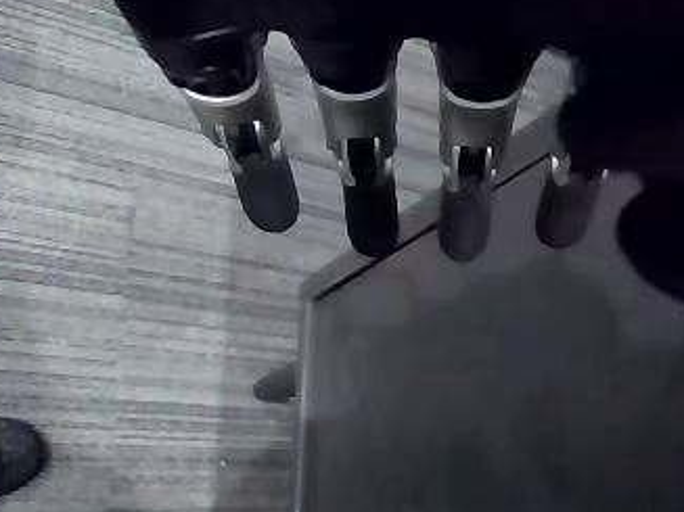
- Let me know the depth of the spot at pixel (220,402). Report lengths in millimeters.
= 621
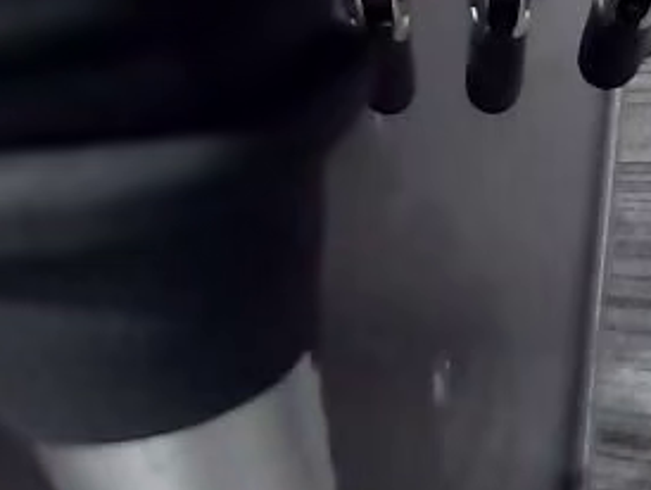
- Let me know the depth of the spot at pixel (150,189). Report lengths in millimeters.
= 52
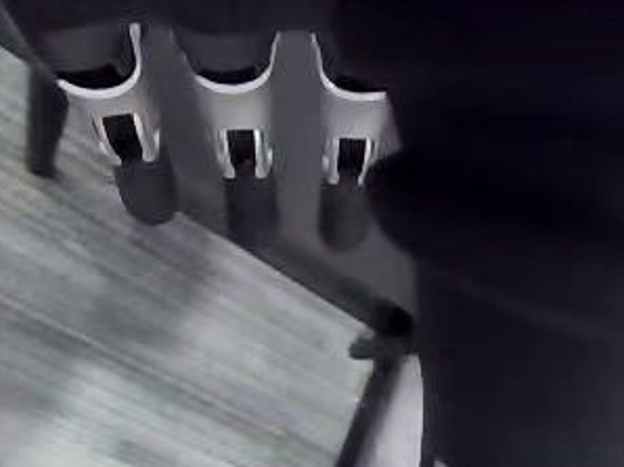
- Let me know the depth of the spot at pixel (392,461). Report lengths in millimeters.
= 710
